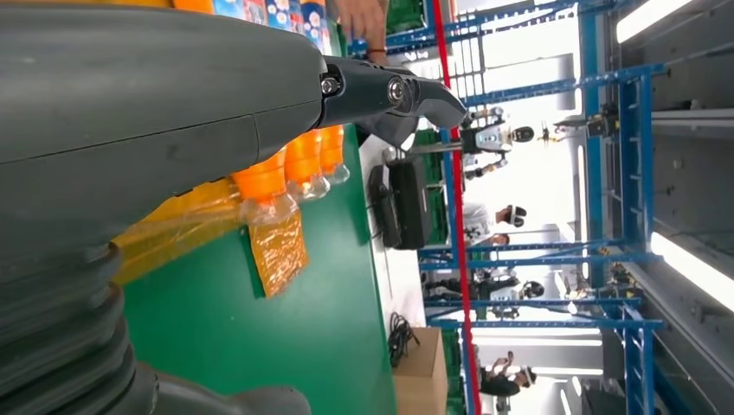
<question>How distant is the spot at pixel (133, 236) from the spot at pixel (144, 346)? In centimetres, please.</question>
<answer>9.0 cm</answer>
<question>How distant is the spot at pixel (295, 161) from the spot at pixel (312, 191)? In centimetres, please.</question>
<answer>4.6 cm</answer>
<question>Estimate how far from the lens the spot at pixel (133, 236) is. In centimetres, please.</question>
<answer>29.9 cm</answer>
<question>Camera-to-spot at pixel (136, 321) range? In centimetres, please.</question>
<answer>29.5 cm</answer>
